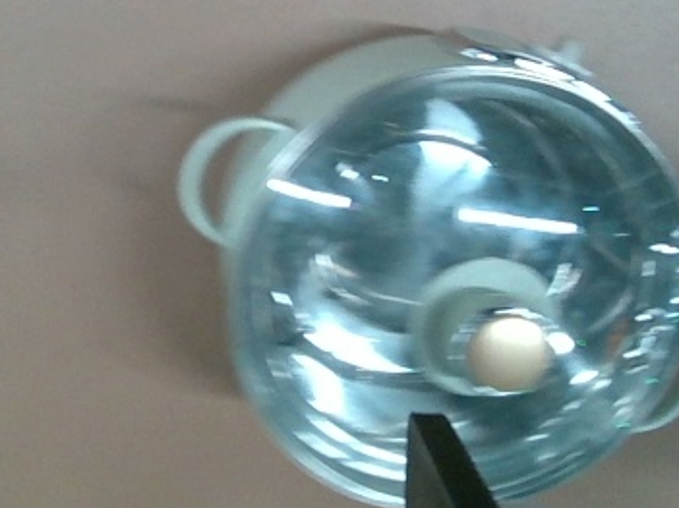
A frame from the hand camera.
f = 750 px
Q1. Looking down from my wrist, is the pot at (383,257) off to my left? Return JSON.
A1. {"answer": false}

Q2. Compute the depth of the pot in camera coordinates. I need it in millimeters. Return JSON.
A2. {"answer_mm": 455}

